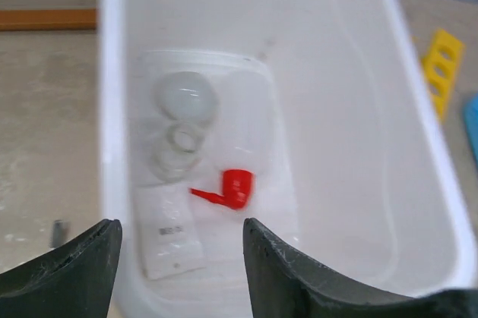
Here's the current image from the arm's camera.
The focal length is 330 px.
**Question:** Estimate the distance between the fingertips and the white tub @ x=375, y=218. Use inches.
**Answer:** Estimated at 7.9 in.

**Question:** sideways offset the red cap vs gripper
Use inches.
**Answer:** My estimate is 1.8 in right.

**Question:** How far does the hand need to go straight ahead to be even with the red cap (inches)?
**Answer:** Around 5.2 in forward.

